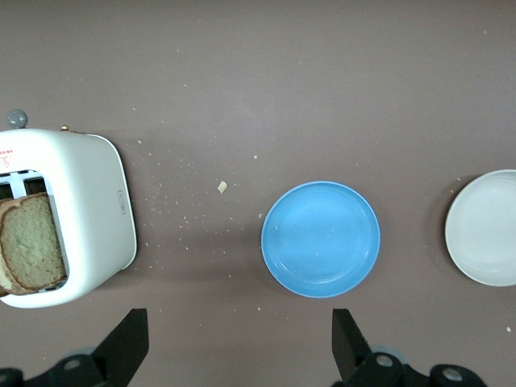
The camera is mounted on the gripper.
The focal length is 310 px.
During a right-to-left gripper sweep in the camera's view, is the toaster reached before or after the gripper's present spot?
After
Turned upside down, would this picture show the toaster on the gripper's right?
Yes
